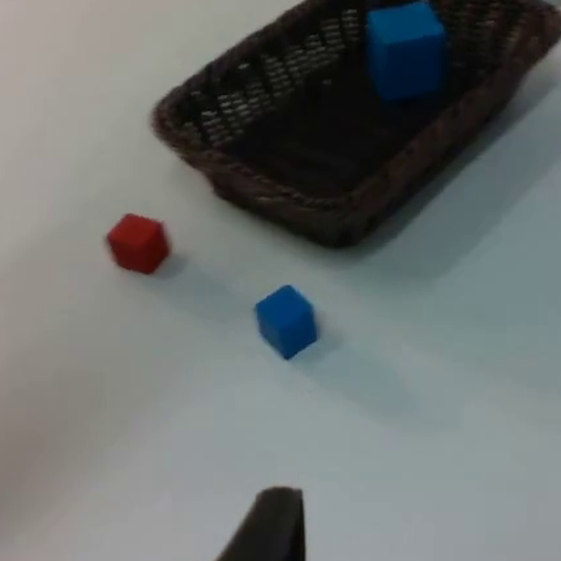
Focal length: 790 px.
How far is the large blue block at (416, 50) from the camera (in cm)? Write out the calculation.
Actual size: about 6.0 cm
Edge pixels: (368, 50), (445, 50)
Apparent size = 445 - 368 = 77 px
Distance from the camera = focal length * actual size / apparent size = 790 * 6.0 / 77 = 61.6 cm
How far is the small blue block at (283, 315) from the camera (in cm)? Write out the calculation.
Actual size: about 4.0 cm
Edge pixels: (270, 295), (304, 347)
Apparent size = sqrt((304 - 270)^2 + (347 - 295)^2) = 62 px
Distance from the camera = focal length * actual size / apparent size = 790 * 4.0 / 62 = 51.0 cm
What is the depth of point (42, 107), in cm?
70.1
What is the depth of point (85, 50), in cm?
76.0
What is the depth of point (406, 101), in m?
0.646
